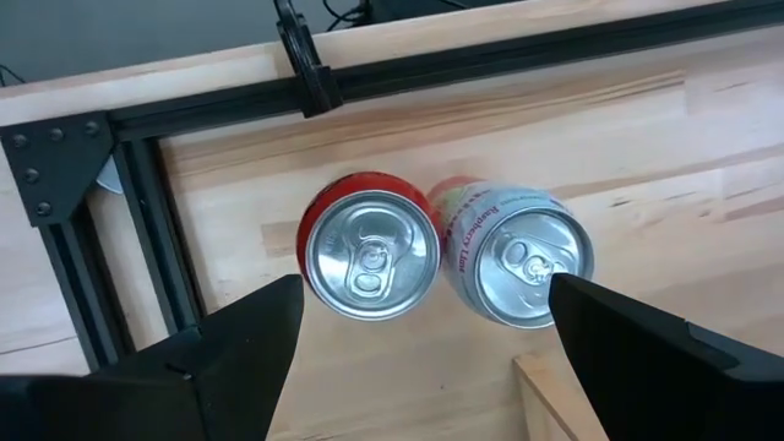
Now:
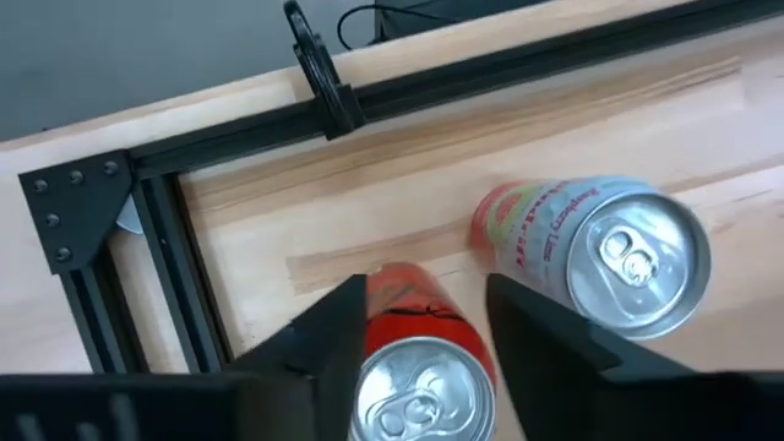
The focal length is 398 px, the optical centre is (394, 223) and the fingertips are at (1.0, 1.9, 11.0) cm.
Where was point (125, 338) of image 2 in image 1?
[103, 289]
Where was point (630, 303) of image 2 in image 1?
[531, 297]
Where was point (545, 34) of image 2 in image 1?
[517, 33]
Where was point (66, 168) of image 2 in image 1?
[46, 125]
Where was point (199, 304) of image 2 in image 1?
[175, 262]
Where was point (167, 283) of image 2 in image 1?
[145, 241]
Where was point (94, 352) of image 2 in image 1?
[73, 300]
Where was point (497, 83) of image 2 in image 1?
[468, 76]
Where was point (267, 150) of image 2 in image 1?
[246, 121]
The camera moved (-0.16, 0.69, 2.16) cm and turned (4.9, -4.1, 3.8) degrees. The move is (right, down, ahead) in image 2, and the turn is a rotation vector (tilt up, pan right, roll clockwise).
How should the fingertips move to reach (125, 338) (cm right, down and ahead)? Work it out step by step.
In image 1: (103, 289)
Lens distortion: small
Without the rotation = (103, 289) rotated by (-4.9, 4.1, -3.8) degrees = (145, 338)
Shift in x = 145 - 125 = 20 px
Pixels from centre = 145 - 394 = -249 px
Depth = (focal length × move right - pixels from centre × move ahead) / shift = (398 × (-0.16) - (-249) × 2.16) / 20 = (-63.68 - (-537.84)) / 20 = 474.16 / 20 = 23.7 cm
Right of the camera ≈ -16.2 cm
Down from the camera ≈ 6.9 cm
Offset = (right, down, depth) - fingertips = (-16.2, 6.9, 23.7) - (1.0, 1.9, 11.0) = (-17.2, 5.0, 12.7) cm
Between the fingers? no
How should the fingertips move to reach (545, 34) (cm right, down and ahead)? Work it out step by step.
In image 1: (517, 33)
Lens distortion: small
Without the rotation = (517, 33) rotated by (-4.9, 4.1, -3.8) degrees = (532, 61)
Shift in y = 61 - 34 = 27 px
Pixels from centre = 61 - 223 = -162 px
Depth = (focal length × move down - pixels from centre × move ahead) / shift = (398 × 0.69 - (-162) × 2.16) / 27 = (274.62 - (-349.92)) / 27 = 624.54 / 27 = 23.1 cm
Right of the camera ≈ 8.9 cm
Down from the camera ≈ -11.1 cm
Offset = (right, down, depth) - fingertips = (8.9, -11.1, 23.1) - (1.0, 1.9, 11.0) = (7.9, -13.0, 12.1) cm
Between the fingers? no
